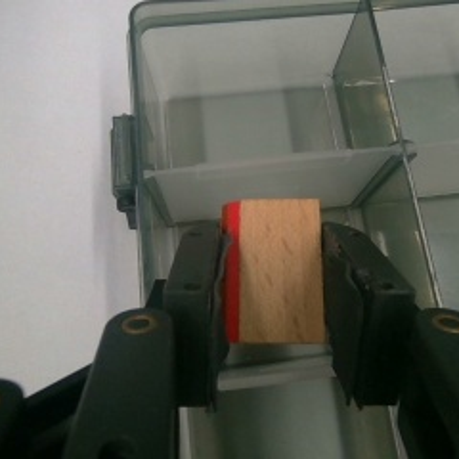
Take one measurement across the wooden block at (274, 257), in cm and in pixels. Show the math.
Actual span: about 3.0 cm
Endpoints: (274, 199), (274, 343)
Span in pixels = 343 - 199 = 144 px
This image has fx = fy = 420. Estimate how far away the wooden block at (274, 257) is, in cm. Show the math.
Depth = focal length * actual span / span in pixels = 420 * 3.0 / 144 = 8.8 cm
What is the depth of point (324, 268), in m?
0.087
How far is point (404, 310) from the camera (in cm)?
6.8
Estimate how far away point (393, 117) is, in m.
0.105
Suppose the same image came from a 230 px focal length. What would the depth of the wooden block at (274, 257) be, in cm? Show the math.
Depth = focal length * actual span / span in pixels = 230 * 3.0 / 144 = 4.8 cm
